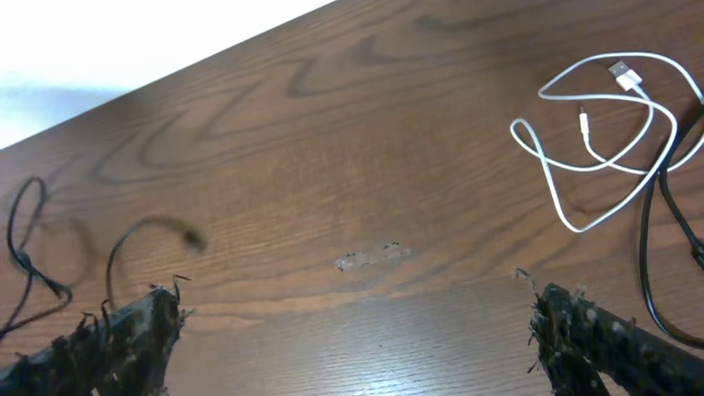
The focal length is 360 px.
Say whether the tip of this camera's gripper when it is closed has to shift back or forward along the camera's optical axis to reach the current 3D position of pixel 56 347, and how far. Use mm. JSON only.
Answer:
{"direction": "back", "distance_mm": 28}

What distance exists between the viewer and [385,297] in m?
0.365

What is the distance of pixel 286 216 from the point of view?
41.4 cm

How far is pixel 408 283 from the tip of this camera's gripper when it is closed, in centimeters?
27.7

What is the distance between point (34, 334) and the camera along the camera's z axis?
51.6 cm

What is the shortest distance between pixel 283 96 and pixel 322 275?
8.69 inches

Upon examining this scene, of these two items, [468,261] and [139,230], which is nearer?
[468,261]

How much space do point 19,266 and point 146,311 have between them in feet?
2.152

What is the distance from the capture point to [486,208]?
1.137 ft

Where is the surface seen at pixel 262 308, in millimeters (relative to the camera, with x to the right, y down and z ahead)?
(-99, 128, 408)

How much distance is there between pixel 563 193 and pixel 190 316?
43.5 cm

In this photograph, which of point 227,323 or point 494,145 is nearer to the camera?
point 494,145

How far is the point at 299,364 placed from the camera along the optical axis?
38.5 centimetres

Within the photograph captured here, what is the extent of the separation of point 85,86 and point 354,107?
15.10 inches

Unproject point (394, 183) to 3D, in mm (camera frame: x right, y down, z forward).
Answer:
(49, -14, 379)

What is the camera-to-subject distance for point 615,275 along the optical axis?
1.004 ft

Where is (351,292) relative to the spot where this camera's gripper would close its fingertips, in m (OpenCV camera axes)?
(0.003, 0.066, 0.283)

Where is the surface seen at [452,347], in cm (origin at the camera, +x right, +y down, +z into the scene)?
(10.0, 14.4, 34.0)

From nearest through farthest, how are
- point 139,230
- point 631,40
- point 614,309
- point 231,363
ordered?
point 614,309
point 631,40
point 231,363
point 139,230

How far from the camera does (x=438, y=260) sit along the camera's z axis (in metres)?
0.354

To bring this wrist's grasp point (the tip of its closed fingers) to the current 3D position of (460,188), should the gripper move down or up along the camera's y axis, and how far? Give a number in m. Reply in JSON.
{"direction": "up", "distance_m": 0.042}

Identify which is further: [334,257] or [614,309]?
[334,257]

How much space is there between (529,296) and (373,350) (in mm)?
159

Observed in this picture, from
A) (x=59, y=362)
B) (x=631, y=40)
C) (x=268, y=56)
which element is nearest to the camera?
(x=59, y=362)

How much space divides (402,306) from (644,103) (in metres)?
0.290

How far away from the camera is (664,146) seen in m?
0.307

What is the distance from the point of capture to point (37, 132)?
57.1cm
